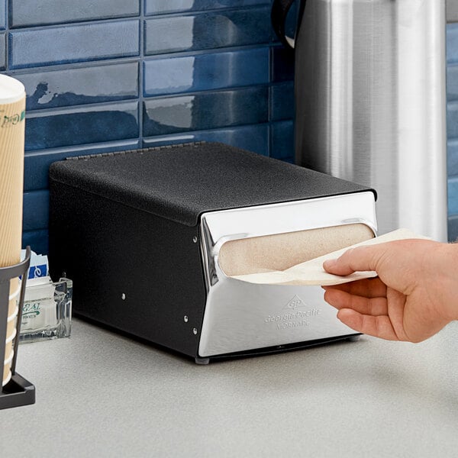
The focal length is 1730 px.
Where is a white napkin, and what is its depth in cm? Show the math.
Position in the image: (317, 269)
Endpoints: (234, 278), (425, 237)
Span in the image = sqrt((425 - 234)**2 + (278 - 237)**2) = 195 px
True span ~ 18.1 cm
Depth = focal length * true span / span in the image = 1730 * 18.1 / 195 = 160.6 cm
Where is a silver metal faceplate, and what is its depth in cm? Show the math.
Position in the image: (270, 303)
Endpoints: (206, 356), (354, 193)
Span in the image = sqrt((354 - 206)**2 + (356 - 193)**2) = 220 px
True span ~ 21.0 cm
Depth = focal length * true span / span in the image = 1730 * 21.0 / 220 = 165.1 cm
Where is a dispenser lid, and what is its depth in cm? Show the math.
Position in the image: (194, 179)
Endpoints: (49, 174), (372, 190)
Span in the image = sqrt((372 - 49)**2 + (190 - 174)**2) = 323 px
True span ~ 32.5 cm
Depth = focal length * true span / span in the image = 1730 * 32.5 / 323 = 174.1 cm
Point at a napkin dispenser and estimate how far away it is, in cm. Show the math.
Position in the image: (198, 243)
Endpoints: (49, 230), (372, 237)
Span in the image = sqrt((372 - 49)**2 + (237 - 230)**2) = 323 px
True span ~ 31.4 cm
Depth = focal length * true span / span in the image = 1730 * 31.4 / 323 = 168.2 cm
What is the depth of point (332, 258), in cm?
163.6
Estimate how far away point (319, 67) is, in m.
1.845
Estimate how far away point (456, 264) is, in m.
1.568
